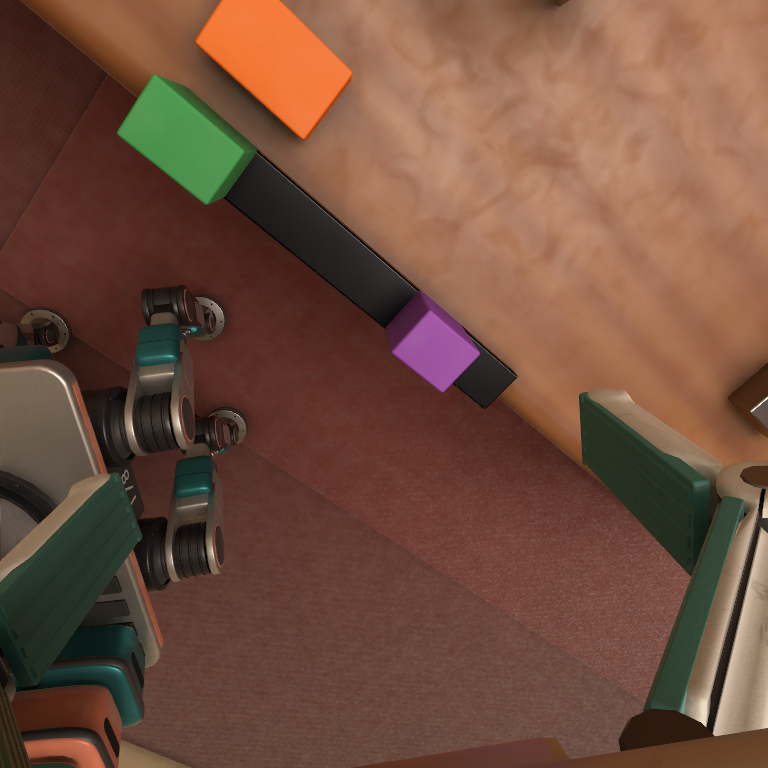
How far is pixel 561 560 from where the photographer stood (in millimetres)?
1488

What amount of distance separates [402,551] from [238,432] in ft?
1.836

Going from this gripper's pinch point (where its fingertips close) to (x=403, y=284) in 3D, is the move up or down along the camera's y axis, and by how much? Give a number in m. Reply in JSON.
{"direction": "up", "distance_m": 0.101}

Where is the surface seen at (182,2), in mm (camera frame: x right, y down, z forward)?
(-125, -237, 332)

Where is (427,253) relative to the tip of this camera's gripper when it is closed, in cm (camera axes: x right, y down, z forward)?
(4.2, -12.5, 23.6)

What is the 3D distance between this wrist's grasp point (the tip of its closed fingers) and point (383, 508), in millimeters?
1233

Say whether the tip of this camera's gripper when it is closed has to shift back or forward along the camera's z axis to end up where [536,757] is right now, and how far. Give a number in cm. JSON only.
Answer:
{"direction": "back", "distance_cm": 11.9}

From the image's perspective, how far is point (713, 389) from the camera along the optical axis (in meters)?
0.476

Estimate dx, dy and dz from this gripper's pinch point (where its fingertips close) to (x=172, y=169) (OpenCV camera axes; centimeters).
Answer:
(-11.3, -15.0, 13.9)

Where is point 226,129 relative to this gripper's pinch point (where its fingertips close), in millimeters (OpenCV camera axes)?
(-86, -180, 154)

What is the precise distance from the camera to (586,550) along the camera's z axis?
58.29 inches

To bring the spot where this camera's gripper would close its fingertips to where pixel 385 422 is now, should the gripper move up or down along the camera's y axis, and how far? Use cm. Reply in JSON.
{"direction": "down", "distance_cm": 6.5}

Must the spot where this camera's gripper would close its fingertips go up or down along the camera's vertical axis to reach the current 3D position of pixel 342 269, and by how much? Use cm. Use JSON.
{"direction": "up", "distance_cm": 11.0}

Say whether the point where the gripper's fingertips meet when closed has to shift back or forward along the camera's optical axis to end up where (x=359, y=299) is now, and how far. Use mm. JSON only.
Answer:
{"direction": "forward", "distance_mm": 232}

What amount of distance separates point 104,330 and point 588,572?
139.1 centimetres

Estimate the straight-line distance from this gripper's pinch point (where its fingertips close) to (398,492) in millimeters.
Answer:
1208

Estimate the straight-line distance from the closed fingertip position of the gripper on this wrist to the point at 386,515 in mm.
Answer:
1248

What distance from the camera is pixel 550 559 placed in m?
1.483

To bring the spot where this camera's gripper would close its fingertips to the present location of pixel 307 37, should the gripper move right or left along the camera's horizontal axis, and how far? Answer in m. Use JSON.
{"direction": "left", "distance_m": 0.036}

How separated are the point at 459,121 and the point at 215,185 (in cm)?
17.5
